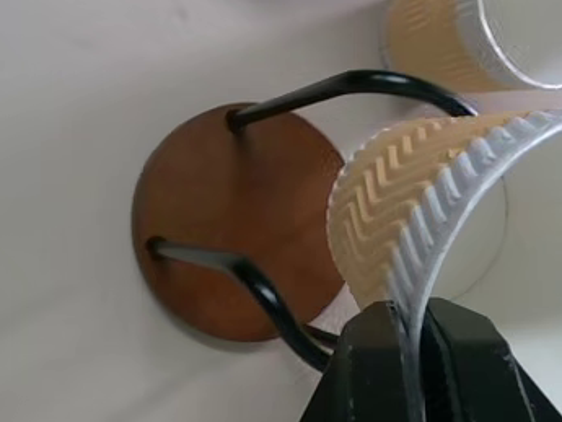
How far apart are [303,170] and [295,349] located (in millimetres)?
148

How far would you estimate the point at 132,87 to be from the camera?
28.3cm

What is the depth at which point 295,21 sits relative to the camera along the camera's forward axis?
0.32 meters

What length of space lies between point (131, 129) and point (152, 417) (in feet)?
0.41

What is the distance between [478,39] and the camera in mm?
270

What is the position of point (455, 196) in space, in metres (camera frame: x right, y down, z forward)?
(0.026, -0.002, 0.093)

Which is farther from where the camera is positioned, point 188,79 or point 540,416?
point 188,79

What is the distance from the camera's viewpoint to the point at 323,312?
308 mm

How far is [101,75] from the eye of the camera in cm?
27.7

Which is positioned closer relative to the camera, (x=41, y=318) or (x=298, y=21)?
(x=41, y=318)

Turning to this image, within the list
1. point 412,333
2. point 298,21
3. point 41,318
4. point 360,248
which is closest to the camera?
point 412,333

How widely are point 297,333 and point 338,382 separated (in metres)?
0.09

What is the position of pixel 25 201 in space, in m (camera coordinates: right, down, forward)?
(-0.100, -0.003, 0.263)

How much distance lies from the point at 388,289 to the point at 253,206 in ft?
0.64

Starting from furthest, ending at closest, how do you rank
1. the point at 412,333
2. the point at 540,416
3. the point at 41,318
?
the point at 41,318 → the point at 412,333 → the point at 540,416

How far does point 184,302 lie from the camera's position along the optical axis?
0.909ft

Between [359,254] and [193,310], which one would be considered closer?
[359,254]

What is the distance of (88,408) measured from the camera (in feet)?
0.88

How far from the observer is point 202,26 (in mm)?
297

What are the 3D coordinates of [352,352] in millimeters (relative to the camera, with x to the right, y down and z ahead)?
(8, 17, 75)

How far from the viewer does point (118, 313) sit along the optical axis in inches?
10.91

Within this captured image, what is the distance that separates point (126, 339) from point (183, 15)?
143mm

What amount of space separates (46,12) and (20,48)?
18 mm
